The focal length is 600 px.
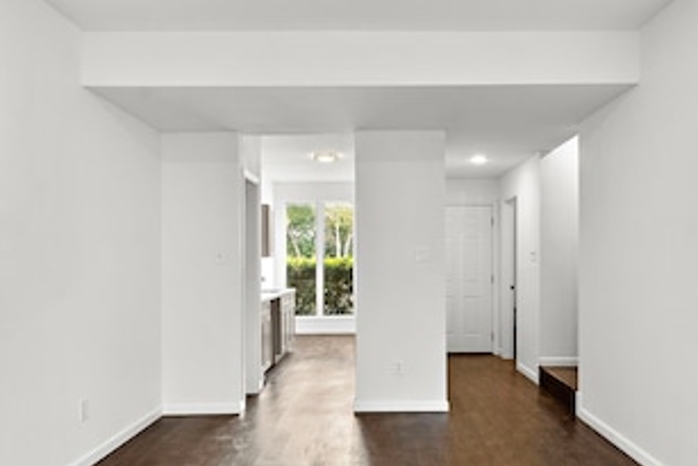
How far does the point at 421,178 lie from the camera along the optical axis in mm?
5097

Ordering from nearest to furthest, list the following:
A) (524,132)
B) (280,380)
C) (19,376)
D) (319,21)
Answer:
(19,376) < (319,21) < (524,132) < (280,380)

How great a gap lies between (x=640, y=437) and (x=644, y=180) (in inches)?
62.6

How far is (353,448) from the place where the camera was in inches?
159

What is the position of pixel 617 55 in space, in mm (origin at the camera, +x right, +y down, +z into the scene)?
(1665, -1087, 3704)

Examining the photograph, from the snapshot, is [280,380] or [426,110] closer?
[426,110]

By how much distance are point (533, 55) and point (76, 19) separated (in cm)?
273

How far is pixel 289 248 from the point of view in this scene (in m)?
10.3

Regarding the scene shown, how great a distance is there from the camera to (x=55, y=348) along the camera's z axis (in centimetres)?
343

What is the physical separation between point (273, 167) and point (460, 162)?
3.46m

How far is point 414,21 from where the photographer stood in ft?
11.9

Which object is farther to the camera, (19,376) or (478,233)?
(478,233)

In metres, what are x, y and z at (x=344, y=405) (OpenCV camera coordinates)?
(-0.03, 1.54, 5.29)

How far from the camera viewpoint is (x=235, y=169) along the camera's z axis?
502 cm

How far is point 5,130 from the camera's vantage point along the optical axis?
307 centimetres

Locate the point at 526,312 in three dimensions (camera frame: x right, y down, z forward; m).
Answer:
(2.03, 0.91, 6.73)

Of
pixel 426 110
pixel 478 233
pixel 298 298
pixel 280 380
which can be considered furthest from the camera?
pixel 298 298

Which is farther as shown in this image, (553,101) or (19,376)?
(553,101)

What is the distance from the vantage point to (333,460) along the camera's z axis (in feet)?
12.5

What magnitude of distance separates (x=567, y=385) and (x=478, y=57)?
3.06m

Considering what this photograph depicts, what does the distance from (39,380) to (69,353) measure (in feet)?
0.98

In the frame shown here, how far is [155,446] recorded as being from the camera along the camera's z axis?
13.7ft

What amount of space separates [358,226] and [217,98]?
1.61 metres
